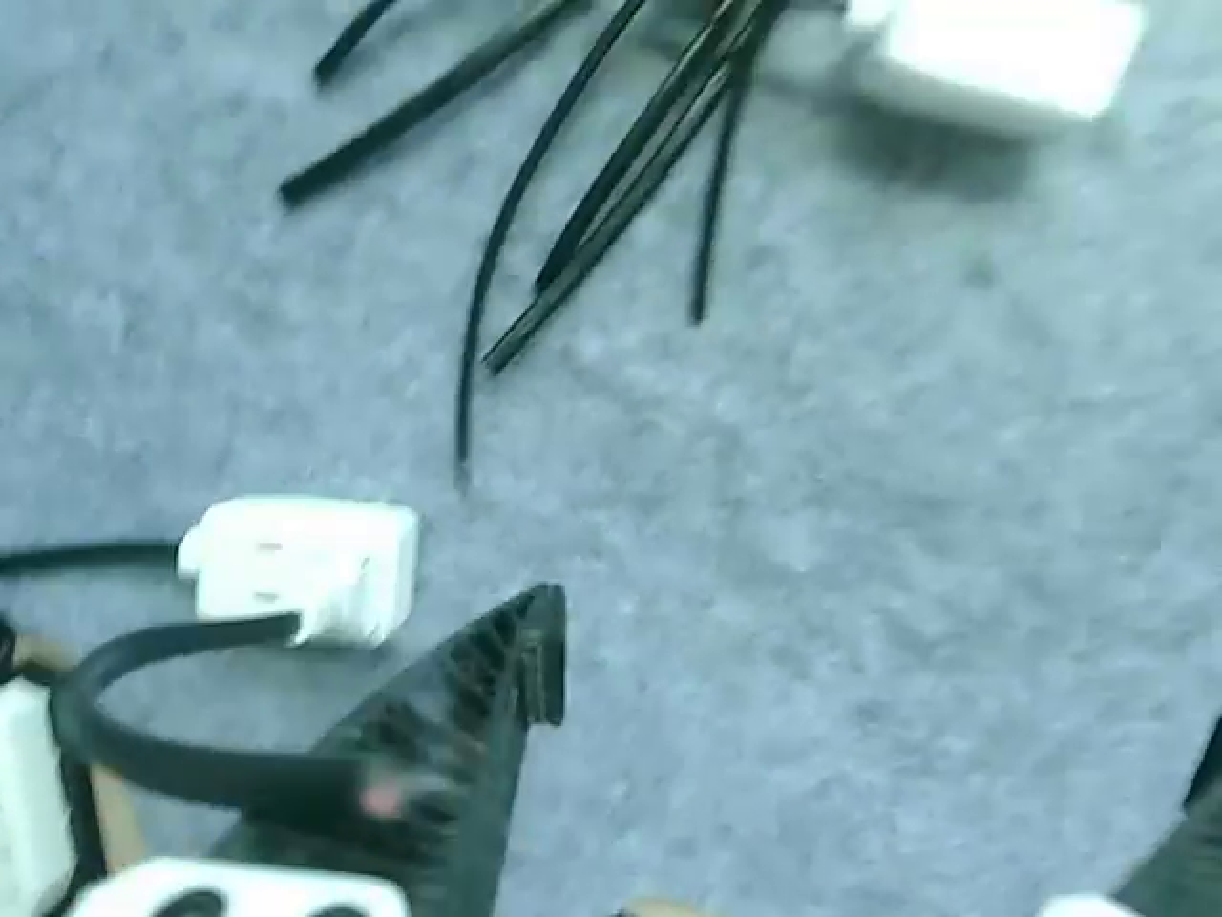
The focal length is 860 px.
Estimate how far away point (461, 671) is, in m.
0.104
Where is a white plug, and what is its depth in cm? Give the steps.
Pixel: (333, 562)
Edge pixels: (178, 558), (413, 579)
Size in pixels = √((413 - 178)² + (579 - 558)²) = 236 px
Actual size ≈ 5.4 cm
Depth = focal length · actual size / size in pixels = 860 · 5.4 / 236 = 19.7 cm
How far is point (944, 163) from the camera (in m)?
0.204
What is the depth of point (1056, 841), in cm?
22.5
